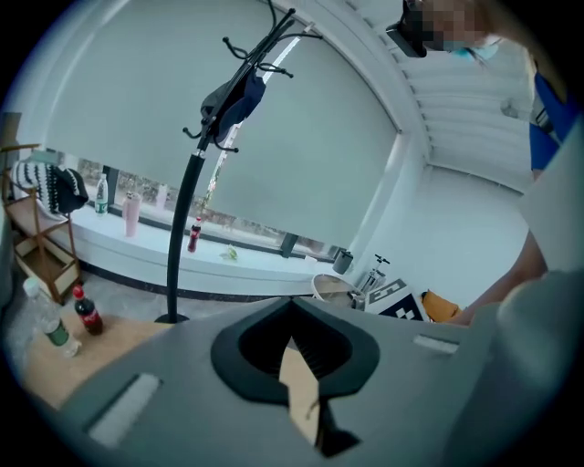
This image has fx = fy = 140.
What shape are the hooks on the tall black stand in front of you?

Curved

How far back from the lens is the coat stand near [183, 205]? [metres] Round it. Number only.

0.44

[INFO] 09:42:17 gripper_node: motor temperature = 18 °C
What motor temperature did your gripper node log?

18 °C

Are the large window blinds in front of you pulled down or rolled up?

Pulled down

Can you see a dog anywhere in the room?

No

